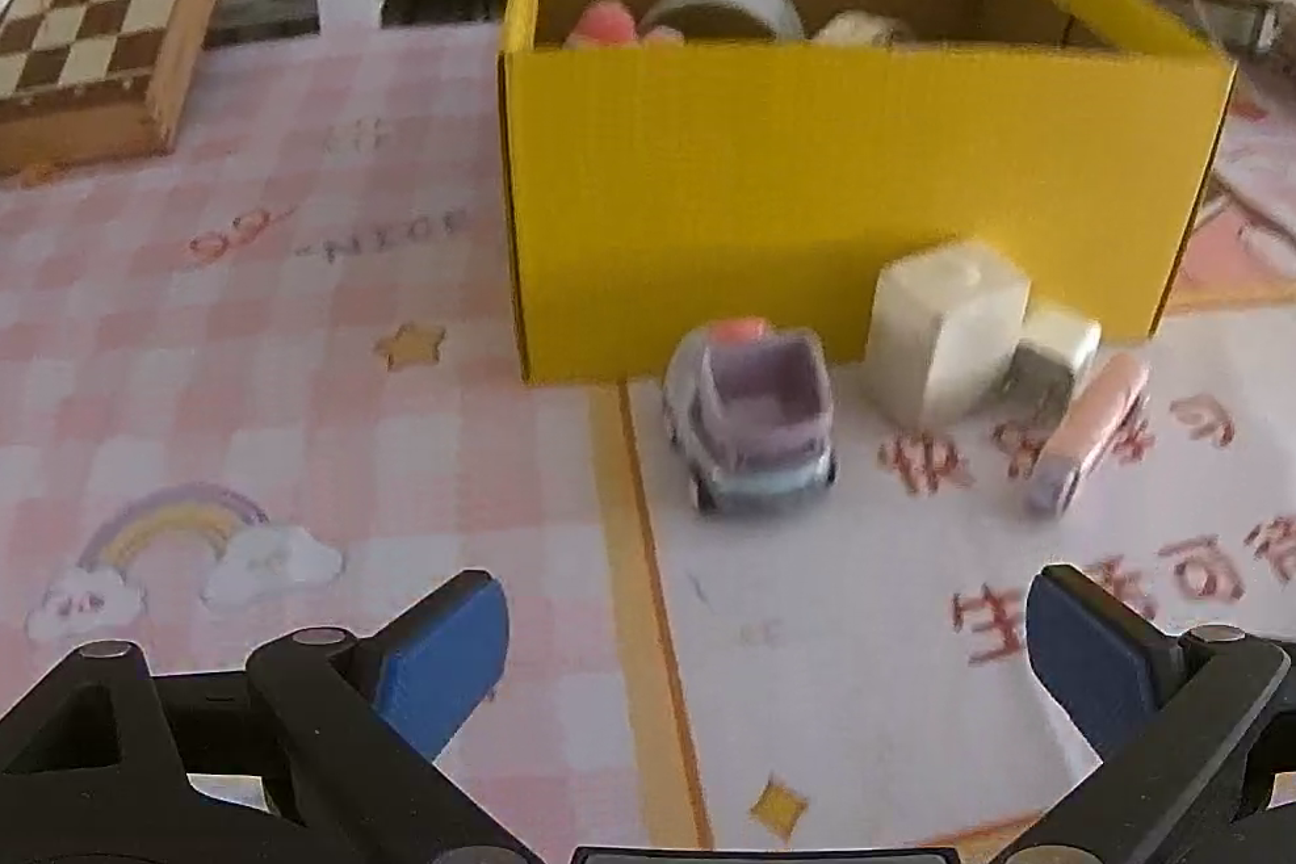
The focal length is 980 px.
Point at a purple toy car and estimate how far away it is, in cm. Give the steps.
Pixel: (755, 420)
Edge pixels: (742, 320), (758, 512)
Span in pixels = √((758 - 742)² + (512 - 320)²) = 193 px
Physical span ≈ 5.5 cm
Distance from the camera = focal length · physical span / span in pixels = 980 · 5.5 / 193 = 27.9 cm
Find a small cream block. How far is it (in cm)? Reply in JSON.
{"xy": [1051, 361], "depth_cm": 31.5}
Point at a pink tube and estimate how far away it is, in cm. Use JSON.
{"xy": [1090, 433], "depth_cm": 28.8}
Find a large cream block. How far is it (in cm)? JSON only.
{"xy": [946, 335], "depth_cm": 29.0}
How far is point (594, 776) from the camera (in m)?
0.214
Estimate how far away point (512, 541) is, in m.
0.268
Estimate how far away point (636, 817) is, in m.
0.206
